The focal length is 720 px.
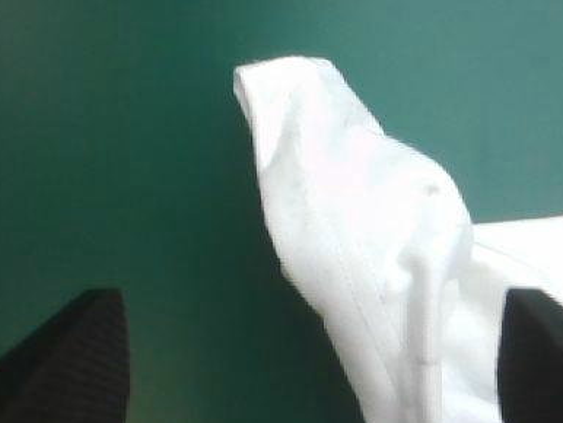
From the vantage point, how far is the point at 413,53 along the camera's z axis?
0.795ft

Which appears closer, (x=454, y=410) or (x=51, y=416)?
(x=51, y=416)

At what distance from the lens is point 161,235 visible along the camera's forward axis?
0.25 m

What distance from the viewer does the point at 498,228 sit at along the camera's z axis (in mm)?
234

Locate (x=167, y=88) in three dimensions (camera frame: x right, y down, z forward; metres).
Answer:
(-0.040, -0.043, 0.251)

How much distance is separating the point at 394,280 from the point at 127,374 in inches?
4.59

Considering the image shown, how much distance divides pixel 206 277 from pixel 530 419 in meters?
0.15

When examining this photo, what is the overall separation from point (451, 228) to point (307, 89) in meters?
0.06

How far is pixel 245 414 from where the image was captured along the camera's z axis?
0.24 m

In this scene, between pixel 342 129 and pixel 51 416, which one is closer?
pixel 51 416

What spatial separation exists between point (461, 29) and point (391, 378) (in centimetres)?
11.7

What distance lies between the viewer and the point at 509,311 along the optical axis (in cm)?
11.3

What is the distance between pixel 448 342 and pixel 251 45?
119 millimetres

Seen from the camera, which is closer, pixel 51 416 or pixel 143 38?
pixel 51 416

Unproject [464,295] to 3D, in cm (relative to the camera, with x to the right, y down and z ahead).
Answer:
(5.9, 2.7, 23.4)

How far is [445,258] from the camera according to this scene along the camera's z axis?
224 mm

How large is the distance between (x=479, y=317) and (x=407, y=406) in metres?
0.04

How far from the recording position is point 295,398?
24.3 cm

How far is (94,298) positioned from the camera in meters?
0.11

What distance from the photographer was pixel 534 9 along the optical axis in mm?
238

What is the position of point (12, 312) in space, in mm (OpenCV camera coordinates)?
(-91, 34, 255)
